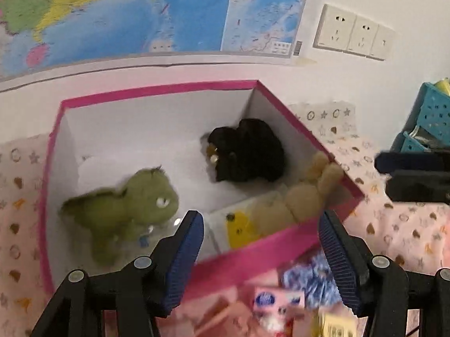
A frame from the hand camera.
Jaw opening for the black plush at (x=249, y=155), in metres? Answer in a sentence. For the black plush at (x=249, y=155), the width is 0.097 m.
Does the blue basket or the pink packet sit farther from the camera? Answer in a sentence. Of the pair the blue basket and the pink packet, the one farther out is the blue basket.
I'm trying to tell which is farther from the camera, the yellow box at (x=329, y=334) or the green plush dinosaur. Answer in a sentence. For the yellow box at (x=329, y=334) versus the green plush dinosaur, the deeper object is the green plush dinosaur.
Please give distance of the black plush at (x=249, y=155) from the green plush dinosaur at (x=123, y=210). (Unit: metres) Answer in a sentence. In the real scene, the black plush at (x=249, y=155) and the green plush dinosaur are separated by 0.176 m, point to point.
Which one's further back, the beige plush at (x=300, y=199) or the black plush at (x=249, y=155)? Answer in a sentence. When the beige plush at (x=300, y=199) and the black plush at (x=249, y=155) are compared by camera distance, the farther is the black plush.
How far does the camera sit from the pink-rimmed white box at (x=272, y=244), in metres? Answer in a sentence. Looking through the camera, the pink-rimmed white box at (x=272, y=244) is about 0.179 m away.
